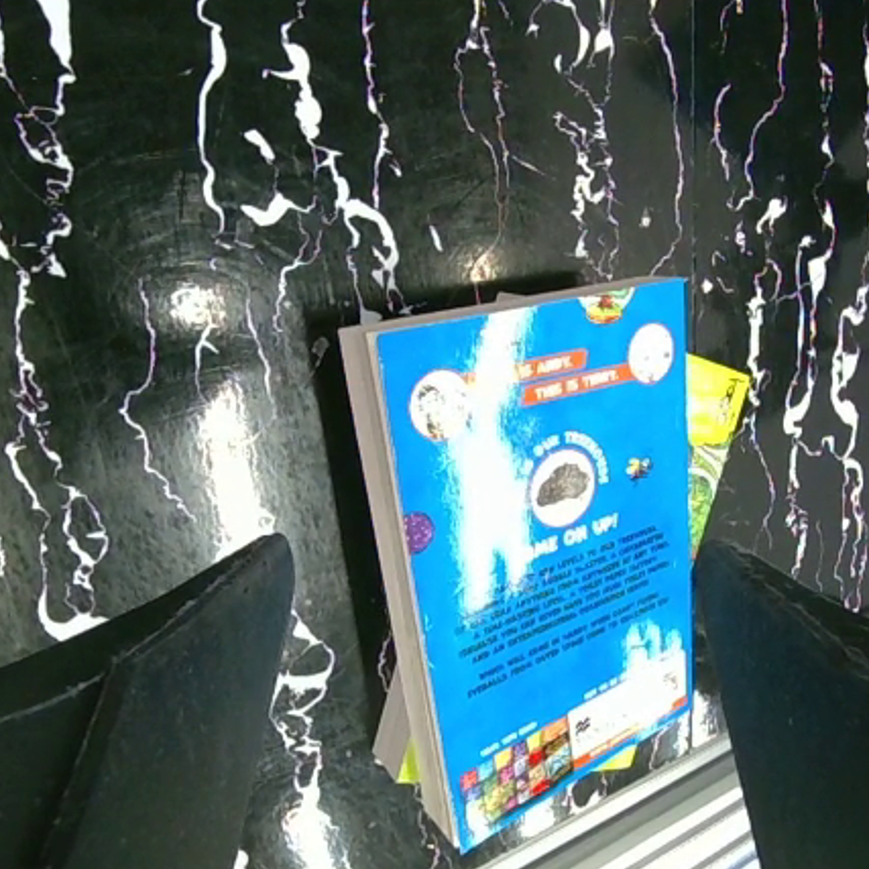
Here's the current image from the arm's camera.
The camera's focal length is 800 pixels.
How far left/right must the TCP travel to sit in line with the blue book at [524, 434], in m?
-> Right by 0.005 m.
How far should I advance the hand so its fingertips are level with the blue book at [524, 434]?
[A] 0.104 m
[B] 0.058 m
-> A
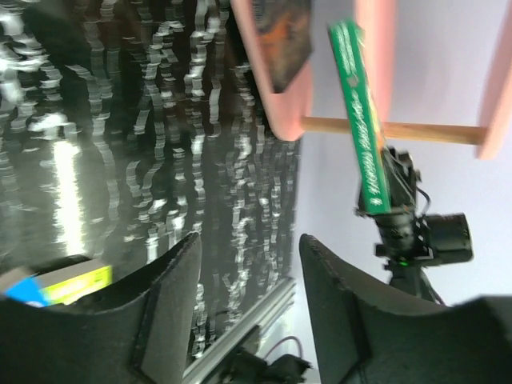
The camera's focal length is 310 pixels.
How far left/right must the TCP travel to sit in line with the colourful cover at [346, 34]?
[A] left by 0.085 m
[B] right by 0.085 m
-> B
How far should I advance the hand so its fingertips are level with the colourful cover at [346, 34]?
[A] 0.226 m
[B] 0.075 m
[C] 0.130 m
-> A
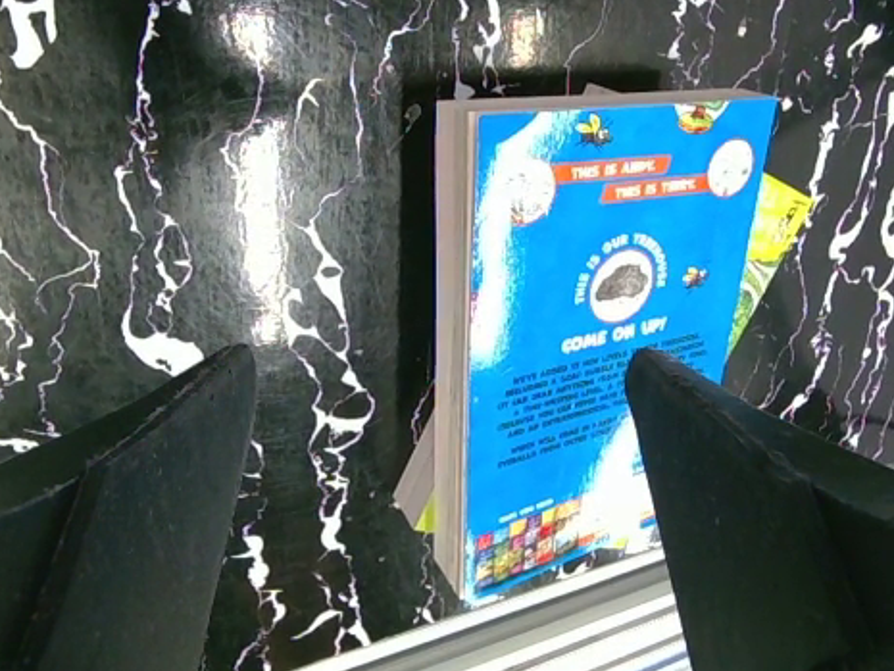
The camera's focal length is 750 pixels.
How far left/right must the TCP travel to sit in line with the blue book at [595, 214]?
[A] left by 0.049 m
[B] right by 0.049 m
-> B
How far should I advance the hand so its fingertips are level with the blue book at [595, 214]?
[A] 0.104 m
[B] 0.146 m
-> A
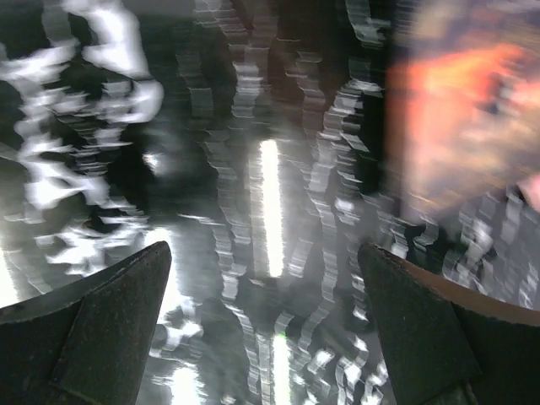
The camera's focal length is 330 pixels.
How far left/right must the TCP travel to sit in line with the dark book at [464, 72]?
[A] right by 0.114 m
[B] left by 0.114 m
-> A
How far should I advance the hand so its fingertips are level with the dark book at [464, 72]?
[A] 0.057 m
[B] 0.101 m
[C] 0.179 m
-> B
